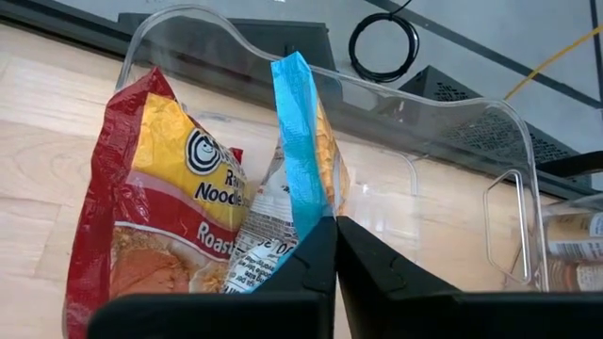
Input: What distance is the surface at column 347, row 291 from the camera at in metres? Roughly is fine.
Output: 0.1 m.
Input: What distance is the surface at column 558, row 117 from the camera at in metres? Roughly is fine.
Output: 1.8 m.
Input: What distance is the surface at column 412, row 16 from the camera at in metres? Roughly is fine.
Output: 1.5 m.
